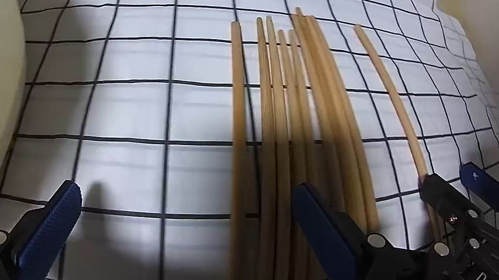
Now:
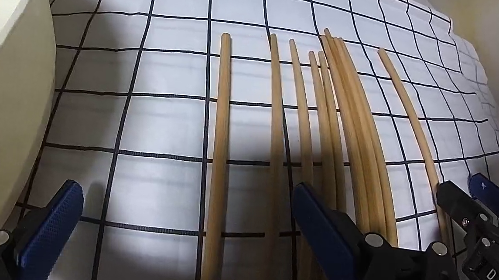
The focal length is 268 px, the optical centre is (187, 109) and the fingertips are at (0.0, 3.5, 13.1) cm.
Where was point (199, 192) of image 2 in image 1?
[161, 174]
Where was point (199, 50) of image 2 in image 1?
[164, 36]
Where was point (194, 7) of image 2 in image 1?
out of view
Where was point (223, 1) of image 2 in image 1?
out of view
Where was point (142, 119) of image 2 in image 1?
[106, 106]
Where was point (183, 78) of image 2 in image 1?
[147, 63]
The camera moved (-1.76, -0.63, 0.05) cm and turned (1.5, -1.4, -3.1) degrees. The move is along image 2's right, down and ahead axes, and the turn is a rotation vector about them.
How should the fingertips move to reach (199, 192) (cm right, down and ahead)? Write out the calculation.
Match in image 1: (161, 174)
Lens distortion: small
Corrected for the turn = (161, 174) rotated by (-1.5, 1.4, 3.1) degrees = (164, 180)
Parallax in x = 164 − 199 = -35 px
Pixels from centre = 164 − 187 = -23 px
Depth = (focal length × move right − pixels from centre × move ahead) ÷ parallax = (268 × (-1.76) − (-23) × 0.05) ÷ (-35) = (-471.68 − (-1.15)) ÷ (-35) = -470.53 ÷ (-35) = 13.4 cm
Right of the camera = (x − centre x) × depth ÷ focal length = (199 − 187) × 13.4 ÷ 268 = 0.6 cm
Down from the camera = (y − centre y) × depth ÷ focal length = (192 − 109) × 13.4 ÷ 268 = 4.2 cm
Offset = (right, down, depth) − fingertips = (0.6, 4.2, 13.4) − (0.0, 3.5, 13.1) = (0.6, 0.7, 0.3) cm
If I closed now, would that point be between the fingertips? yes
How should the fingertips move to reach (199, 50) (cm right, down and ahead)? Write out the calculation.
Match in image 1: (164, 36)
Lens distortion: small
Corrected for the turn = (164, 36) rotated by (-1.5, 1.4, 3.1) degrees = (174, 43)
Parallax in x = 174 − 199 = -25 px
Pixels from centre = 174 − 187 = -13 px
Depth = (focal length × move right − pixels from centre × move ahead) ÷ parallax = (268 × (-1.76) − (-13) × 0.05) ÷ (-25) = (-471.68 − (-0.65)) ÷ (-25) = -471.03 ÷ (-25) = 18.8 cm
Right of the camera = (x − centre x) × depth ÷ focal length = (199 − 187) × 18.8 ÷ 268 = 0.8 cm
Down from the camera = (y − centre y) × depth ÷ focal length = (50 − 109) × 18.8 ÷ 268 = -4.1 cm
Offset = (right, down, depth) − fingertips = (0.8, -4.1, 18.8) − (0.0, 3.5, 13.1) = (0.8, -7.6, 5.7) cm
If I closed now, would that point be between the fingertips? no
